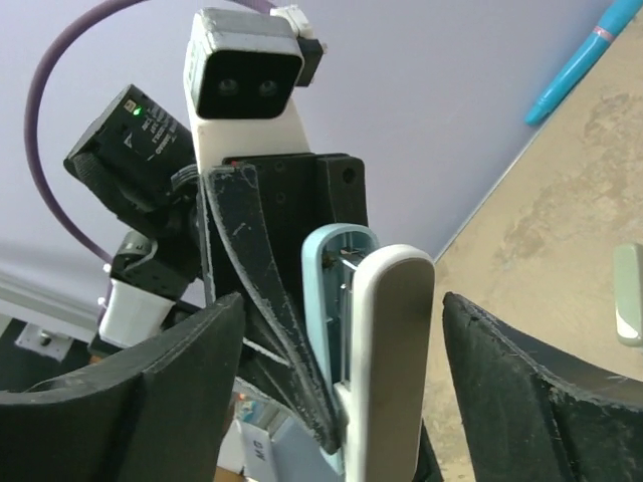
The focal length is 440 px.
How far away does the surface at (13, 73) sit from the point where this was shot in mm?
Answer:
671 millimetres
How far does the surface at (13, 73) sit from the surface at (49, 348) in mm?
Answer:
805 millimetres
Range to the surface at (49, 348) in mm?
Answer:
1201 millimetres
